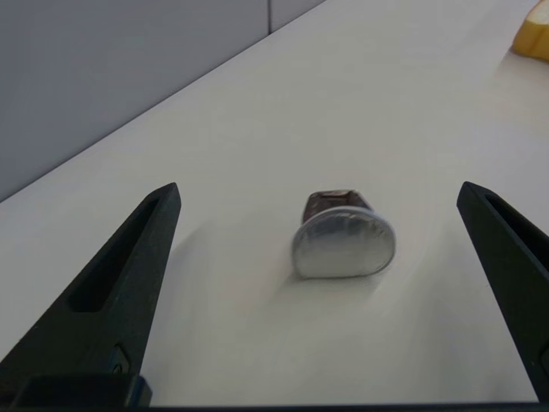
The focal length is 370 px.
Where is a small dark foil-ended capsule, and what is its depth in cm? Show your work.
Pixel: (345, 236)
Endpoints: (295, 234), (393, 234)
Apparent span = 393 - 295 = 98 px
Physical span ≈ 3.3 cm
Distance = focal length · physical span / apparent span = 370 · 3.3 / 98 = 12.5 cm
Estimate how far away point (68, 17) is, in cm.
14.8
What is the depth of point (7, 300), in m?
0.138
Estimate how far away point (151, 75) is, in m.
0.195
